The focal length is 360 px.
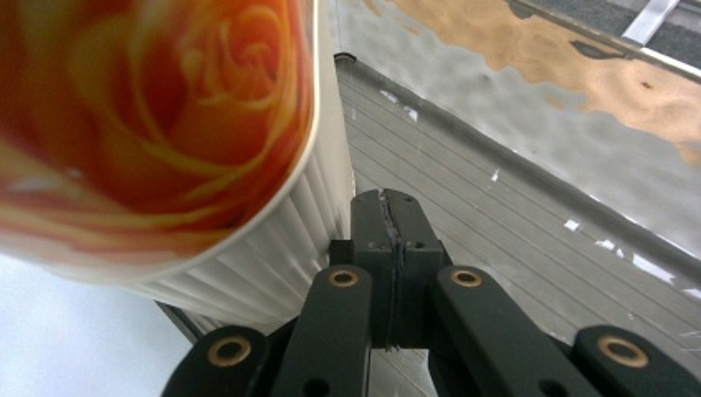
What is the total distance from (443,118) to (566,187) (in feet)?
0.23

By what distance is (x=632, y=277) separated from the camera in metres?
0.16

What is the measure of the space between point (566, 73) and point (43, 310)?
252 millimetres

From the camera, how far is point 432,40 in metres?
0.17

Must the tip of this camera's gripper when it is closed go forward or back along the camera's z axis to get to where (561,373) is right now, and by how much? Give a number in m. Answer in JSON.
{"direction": "back", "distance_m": 0.063}

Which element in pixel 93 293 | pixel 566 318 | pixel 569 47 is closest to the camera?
pixel 569 47

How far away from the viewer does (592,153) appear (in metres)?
0.15

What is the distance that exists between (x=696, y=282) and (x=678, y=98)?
0.09 m

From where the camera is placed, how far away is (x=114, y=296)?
0.17 m

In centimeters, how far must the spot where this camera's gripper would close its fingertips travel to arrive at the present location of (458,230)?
7.3

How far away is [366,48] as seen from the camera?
0.695 feet

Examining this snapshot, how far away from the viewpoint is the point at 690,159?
129mm

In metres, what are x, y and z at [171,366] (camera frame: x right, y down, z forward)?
(-0.077, 0.073, 0.154)

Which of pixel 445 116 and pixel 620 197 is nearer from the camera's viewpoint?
pixel 620 197

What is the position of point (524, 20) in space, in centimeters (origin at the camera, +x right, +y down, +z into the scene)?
(6.5, -6.6, 13.3)

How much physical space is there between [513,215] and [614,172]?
0.147 ft

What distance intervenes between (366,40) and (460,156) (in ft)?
0.28

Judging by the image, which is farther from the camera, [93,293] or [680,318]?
[93,293]

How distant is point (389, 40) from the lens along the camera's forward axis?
19.3cm

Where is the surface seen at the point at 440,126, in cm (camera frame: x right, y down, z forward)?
(5.0, -3.9, 19.7)

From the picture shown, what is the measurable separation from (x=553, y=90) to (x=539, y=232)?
0.06 metres

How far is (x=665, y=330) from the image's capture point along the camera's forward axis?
146 millimetres

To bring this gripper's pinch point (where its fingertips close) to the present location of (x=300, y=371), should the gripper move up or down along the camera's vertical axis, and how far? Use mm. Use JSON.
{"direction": "down", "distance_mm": 18}

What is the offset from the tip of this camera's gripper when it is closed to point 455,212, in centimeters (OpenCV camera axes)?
(4.3, 0.1, 6.3)

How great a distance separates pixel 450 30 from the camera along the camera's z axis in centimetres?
16.1

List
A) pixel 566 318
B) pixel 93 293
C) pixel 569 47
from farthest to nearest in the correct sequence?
pixel 93 293 → pixel 566 318 → pixel 569 47
